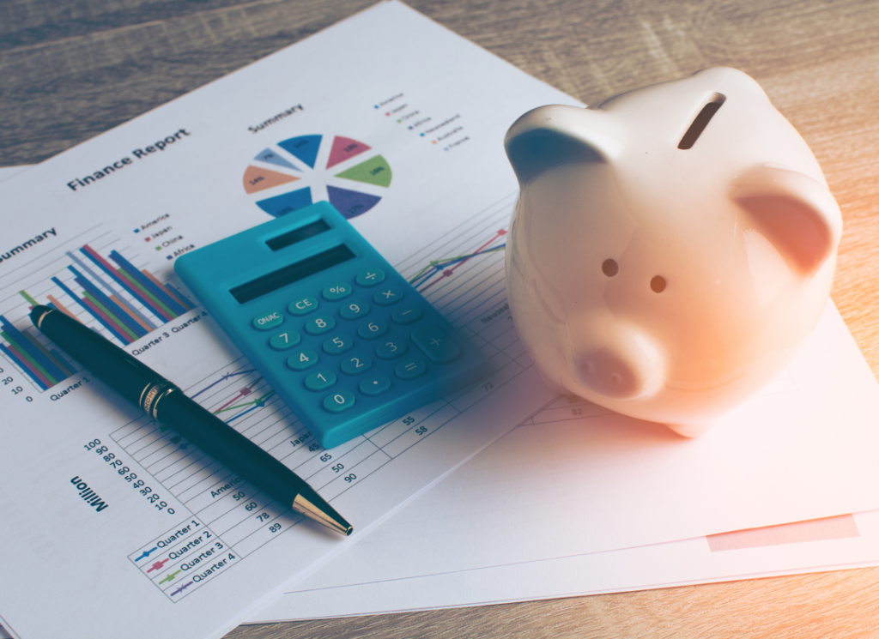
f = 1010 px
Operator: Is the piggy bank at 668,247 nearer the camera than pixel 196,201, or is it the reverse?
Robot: the piggy bank at 668,247
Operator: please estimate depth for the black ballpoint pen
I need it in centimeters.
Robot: approx. 33.6 cm
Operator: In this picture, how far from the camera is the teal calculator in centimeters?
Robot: approx. 36.1 cm
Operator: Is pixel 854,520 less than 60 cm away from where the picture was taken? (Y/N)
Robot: Y
